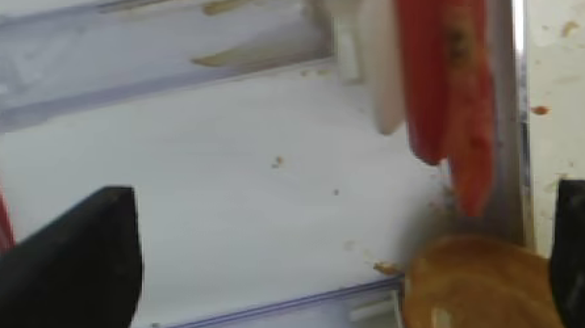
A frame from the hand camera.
shift to point the fingers at the tomato slice seen at [418, 19] (m; use signs: + is left and down) = (-0.018, -0.027)
depth at the tomato slice seen at [418, 19] (m) = 0.157
